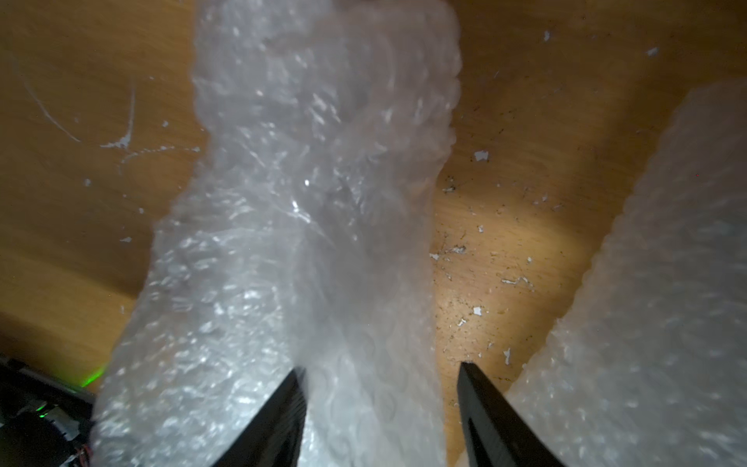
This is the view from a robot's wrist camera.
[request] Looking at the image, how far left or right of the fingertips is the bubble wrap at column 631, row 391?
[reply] Right: 9.0 centimetres
